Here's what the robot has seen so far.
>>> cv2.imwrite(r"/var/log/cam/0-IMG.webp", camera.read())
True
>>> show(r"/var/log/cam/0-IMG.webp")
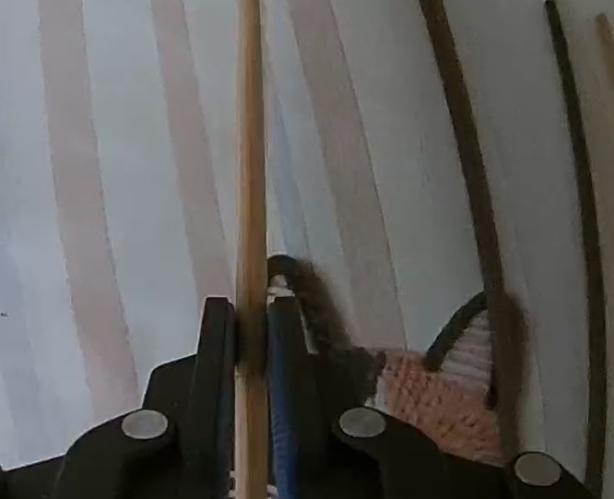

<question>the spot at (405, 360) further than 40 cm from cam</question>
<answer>No.</answer>
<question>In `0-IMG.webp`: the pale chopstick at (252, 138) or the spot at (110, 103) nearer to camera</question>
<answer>The pale chopstick at (252, 138).</answer>
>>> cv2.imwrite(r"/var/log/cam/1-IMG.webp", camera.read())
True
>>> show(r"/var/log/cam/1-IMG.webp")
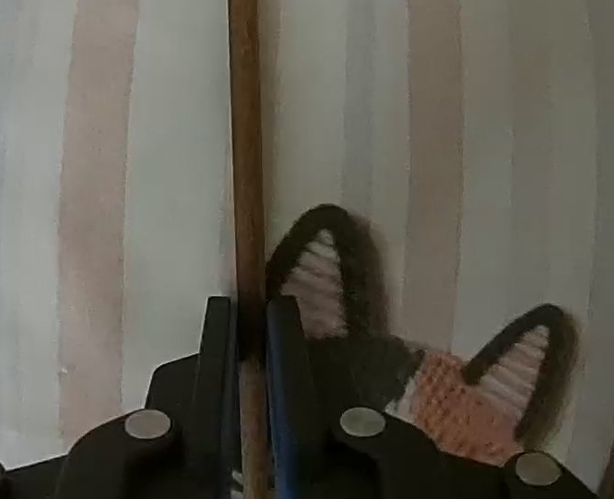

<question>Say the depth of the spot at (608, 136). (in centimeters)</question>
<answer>15.4 cm.</answer>
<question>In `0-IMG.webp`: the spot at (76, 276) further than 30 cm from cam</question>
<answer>No.</answer>
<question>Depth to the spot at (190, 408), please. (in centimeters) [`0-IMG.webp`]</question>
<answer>8.5 cm.</answer>
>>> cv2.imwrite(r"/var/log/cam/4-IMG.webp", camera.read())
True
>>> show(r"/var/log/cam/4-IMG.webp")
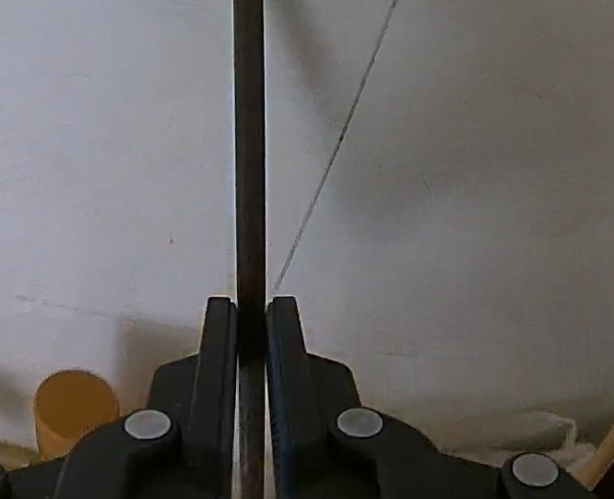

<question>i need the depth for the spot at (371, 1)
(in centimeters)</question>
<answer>13.5 cm.</answer>
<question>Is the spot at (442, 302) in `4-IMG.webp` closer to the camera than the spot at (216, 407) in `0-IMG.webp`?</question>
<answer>No.</answer>
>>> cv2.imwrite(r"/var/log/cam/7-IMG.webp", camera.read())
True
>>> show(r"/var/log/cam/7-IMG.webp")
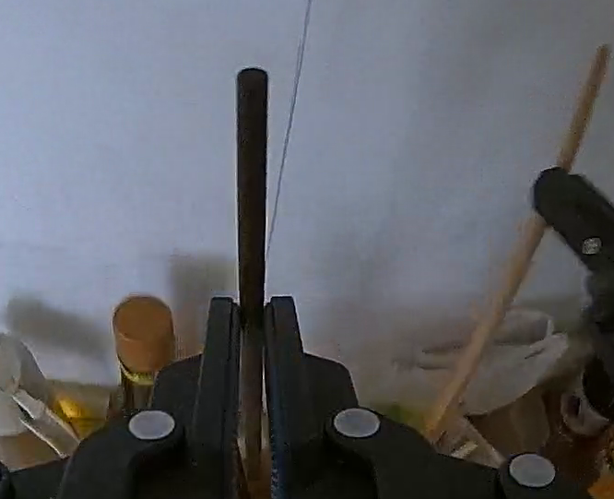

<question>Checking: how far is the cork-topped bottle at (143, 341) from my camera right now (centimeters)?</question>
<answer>27.6 cm.</answer>
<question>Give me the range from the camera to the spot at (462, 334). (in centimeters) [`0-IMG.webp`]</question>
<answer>18.1 cm.</answer>
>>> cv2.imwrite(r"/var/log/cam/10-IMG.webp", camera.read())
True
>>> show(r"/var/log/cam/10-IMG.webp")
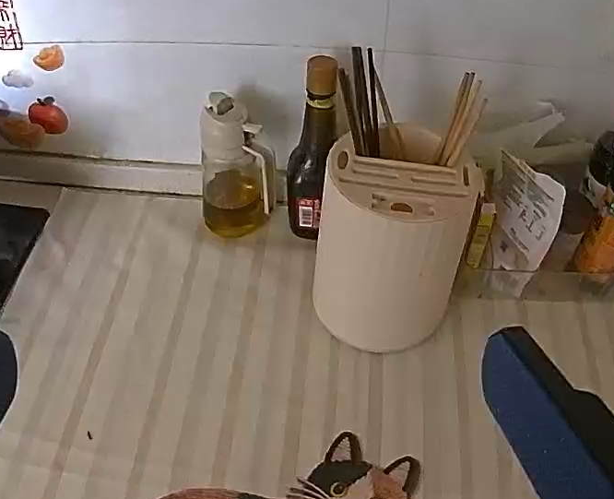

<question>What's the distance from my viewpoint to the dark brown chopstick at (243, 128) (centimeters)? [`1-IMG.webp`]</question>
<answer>13.1 cm.</answer>
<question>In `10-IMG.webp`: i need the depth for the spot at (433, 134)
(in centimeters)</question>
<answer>53.7 cm.</answer>
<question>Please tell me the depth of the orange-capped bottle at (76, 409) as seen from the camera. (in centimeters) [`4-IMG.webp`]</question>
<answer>18.4 cm.</answer>
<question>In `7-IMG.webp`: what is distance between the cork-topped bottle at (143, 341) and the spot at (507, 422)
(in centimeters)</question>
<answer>30.9 cm.</answer>
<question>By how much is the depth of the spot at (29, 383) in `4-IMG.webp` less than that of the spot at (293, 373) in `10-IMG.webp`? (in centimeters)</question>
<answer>31.8 cm.</answer>
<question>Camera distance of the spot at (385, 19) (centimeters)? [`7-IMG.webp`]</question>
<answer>21.7 cm.</answer>
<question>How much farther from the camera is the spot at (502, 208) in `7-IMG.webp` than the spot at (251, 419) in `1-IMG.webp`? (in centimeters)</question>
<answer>17.5 cm.</answer>
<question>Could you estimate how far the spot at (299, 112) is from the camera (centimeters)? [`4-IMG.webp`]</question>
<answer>15.9 cm.</answer>
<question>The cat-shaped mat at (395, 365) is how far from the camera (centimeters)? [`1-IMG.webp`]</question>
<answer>14.7 cm.</answer>
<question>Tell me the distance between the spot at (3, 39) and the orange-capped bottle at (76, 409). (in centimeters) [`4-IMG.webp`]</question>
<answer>12.7 cm.</answer>
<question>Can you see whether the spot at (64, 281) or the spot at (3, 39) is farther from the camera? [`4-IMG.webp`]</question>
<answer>The spot at (64, 281).</answer>
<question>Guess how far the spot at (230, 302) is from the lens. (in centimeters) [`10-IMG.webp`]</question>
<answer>63.7 cm.</answer>
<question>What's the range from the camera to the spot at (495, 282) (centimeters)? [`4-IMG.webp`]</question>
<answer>22.4 cm.</answer>
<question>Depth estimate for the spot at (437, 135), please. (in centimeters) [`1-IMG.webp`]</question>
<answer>14.4 cm.</answer>
